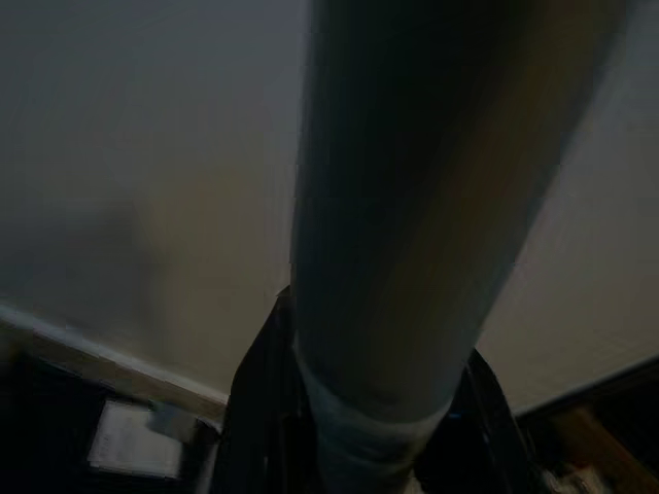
Measure the straight-line distance from the surface at (242, 251) to the surface at (307, 409). Answer: roughly 0.364 m
Estimate the real-world distance between the surface at (465, 62) and the surface at (200, 136). Answer: roughly 0.301 m
How much distance lies between the surface at (293, 381) and the surface at (458, 109), point to point? Answer: roughly 0.053 m
Estimate the distance between the camera and the surface at (200, 136). Answer: roughly 0.338 m
How far does the camera sit from the surface at (488, 73)? Answer: roughly 0.072 m
Is the distance from the camera to the surface at (242, 251) smaller than the distance from the camera to the surface at (293, 381)? Answer: no
How far back from the lens is the surface at (465, 62)? Answer: roughly 0.072 m
how far away is the surface at (307, 409) from the camera in this shot Answer: roughly 0.064 m
